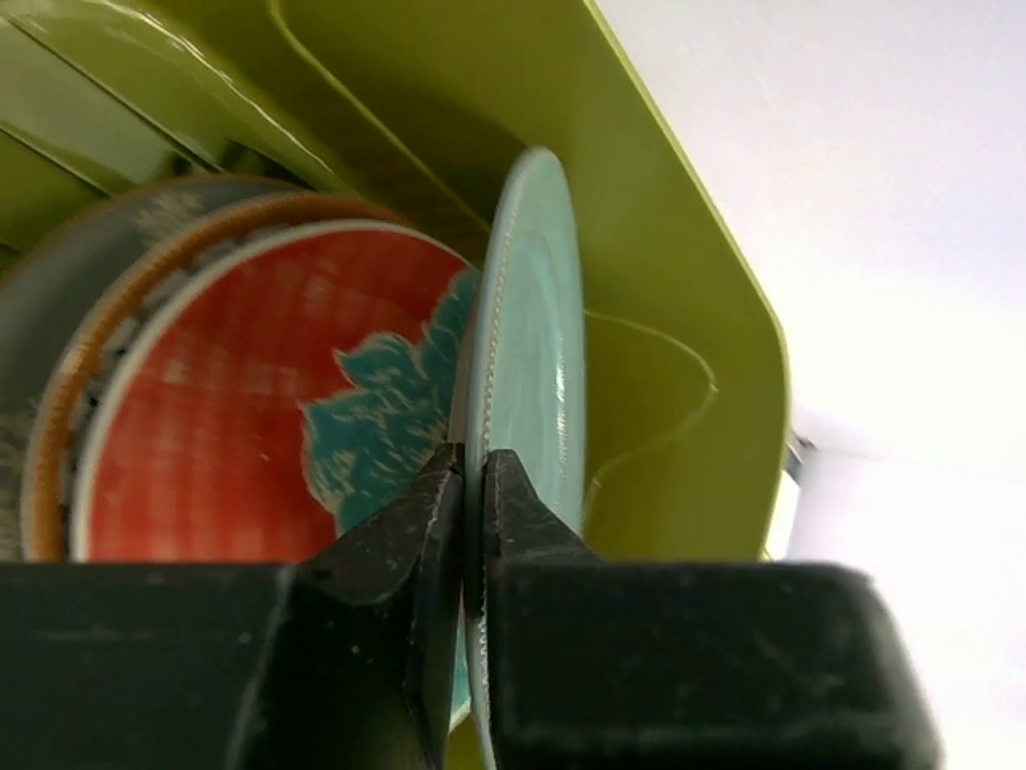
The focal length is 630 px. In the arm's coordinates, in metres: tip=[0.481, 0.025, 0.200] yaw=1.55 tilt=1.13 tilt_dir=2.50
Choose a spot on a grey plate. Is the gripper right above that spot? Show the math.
Grey plate: pixel (48, 292)
Where the gripper would land: (256, 428)
Gap right in the picture ≈ -0.057 m
Gap up in the picture ≈ 0.043 m
Picture right, in the arm's axes = (cos(yaw), sin(yaw)) = (cos(1.55), sin(1.55)) = (0.021, 1.000)
Picture up, in the arm's axes = (-sin(yaw), cos(yaw)) = (-1.000, 0.021)
Move = gap right × picture right + gap up × picture up = -0.057 × (0.021, 1.000) + 0.043 × (-1.000, 0.021) = (-0.044, -0.056) m
Target = tip + move = (0.481, 0.025) + (-0.044, -0.056) = (0.437, -0.031) m
Distance to move = √((-0.044)² + (-0.056)²) = 0.071 m
Lined up (within 0.02 m)? 0.071 ≥ 0.02, so no
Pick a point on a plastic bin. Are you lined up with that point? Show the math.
Plastic bin: pixel (404, 103)
Where the gripper would land: (256, 428)
Gap right in the picture ≈ 0.051 m
Gap up in the picture ≈ 0.120 m
Picture right, in the arm's axes = (cos(yaw), sin(yaw)) = (cos(1.55), sin(1.55)) = (0.021, 1.000)
Picture up, in the arm's axes = (-sin(yaw), cos(yaw)) = (-1.000, 0.021)
Move = gap right × picture right + gap up × picture up = 0.051 × (0.021, 1.000) + 0.120 × (-1.000, 0.021) = (-0.119, 0.054) m
Target = tip + move = (0.481, 0.025) + (-0.119, 0.054) = (0.362, 0.079) m
Distance to move = √((-0.119)² + 0.054²) = 0.131 m
Lined up (within 0.02 m)? 0.131 ≥ 0.02, so no
